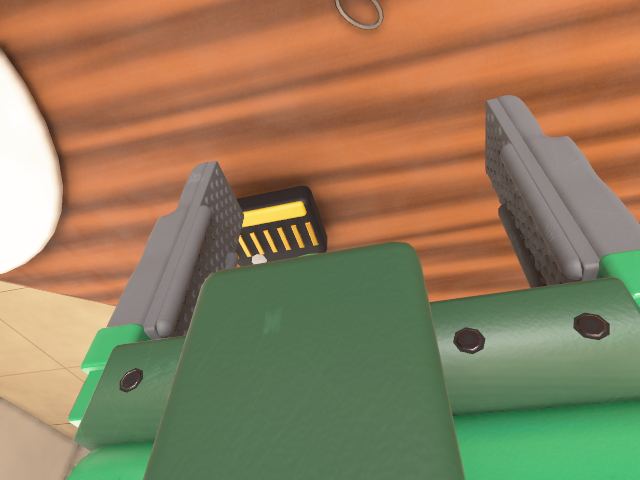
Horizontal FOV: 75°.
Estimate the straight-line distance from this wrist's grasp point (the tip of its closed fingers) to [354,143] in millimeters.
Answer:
188

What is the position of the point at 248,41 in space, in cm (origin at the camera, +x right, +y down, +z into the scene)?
(-4.9, -13.5, 28.4)

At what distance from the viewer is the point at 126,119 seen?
1.074 ft

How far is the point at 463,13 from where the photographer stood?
0.881 ft

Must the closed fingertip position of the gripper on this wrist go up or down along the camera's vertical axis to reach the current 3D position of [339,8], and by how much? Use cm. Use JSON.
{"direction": "up", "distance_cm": 11.9}

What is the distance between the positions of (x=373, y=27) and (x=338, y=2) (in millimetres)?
27

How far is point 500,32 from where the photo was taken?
0.905 feet

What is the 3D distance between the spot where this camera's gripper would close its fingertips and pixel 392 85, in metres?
0.174

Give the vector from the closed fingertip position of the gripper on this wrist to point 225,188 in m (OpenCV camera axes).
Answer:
(-0.047, 0.009, 0.003)

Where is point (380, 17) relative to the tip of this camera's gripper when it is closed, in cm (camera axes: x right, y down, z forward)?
(2.7, -11.4, 11.3)

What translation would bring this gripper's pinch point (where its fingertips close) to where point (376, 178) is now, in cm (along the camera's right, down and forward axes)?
(3.7, -2.5, 20.4)

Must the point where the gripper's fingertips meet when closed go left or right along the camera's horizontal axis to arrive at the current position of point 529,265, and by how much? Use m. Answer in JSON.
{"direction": "right", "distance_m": 0.045}

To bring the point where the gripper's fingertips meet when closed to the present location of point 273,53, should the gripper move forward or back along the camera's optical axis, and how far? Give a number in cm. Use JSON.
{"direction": "forward", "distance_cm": 13.4}

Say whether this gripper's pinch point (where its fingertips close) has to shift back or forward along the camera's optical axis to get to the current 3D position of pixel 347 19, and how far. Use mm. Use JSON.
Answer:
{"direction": "forward", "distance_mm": 114}

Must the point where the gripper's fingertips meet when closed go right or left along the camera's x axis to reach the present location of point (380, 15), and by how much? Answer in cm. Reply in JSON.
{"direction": "right", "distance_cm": 2.7}

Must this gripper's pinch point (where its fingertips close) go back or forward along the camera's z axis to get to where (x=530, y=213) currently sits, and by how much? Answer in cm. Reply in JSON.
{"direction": "back", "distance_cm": 5.4}

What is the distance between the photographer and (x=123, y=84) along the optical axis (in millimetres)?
308

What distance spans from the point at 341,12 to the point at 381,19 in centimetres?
2.6

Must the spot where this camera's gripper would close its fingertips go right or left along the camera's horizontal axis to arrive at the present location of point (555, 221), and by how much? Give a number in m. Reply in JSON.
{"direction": "right", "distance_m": 0.041}

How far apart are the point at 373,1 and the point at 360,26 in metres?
0.016
